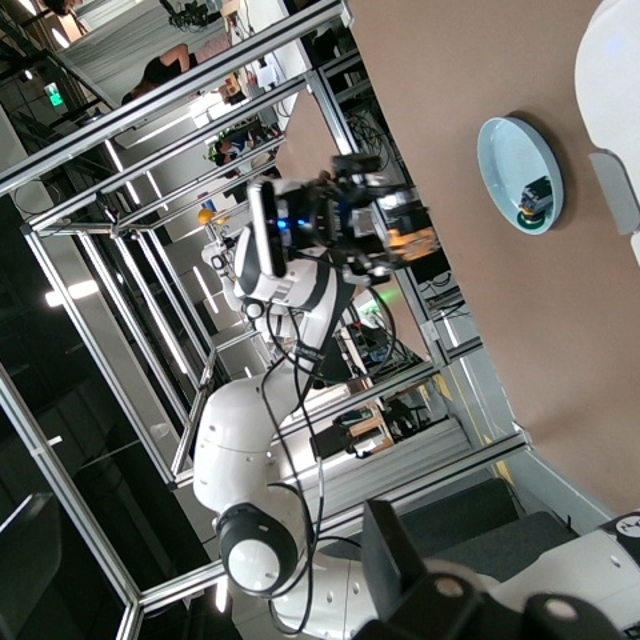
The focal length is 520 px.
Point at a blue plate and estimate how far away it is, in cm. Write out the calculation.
Pixel: (512, 147)
Edges: (493, 117), (548, 228)
Size in the image = sqrt((548 - 493)**2 + (228 - 117)**2) = 124 px
True size ~ 18.1 cm
Distance from the camera = focal length * true size / size in the image = 520 * 18.1 / 124 = 75.9 cm
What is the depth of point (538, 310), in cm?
93.5
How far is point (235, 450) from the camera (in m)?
0.614
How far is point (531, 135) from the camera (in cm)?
68.0
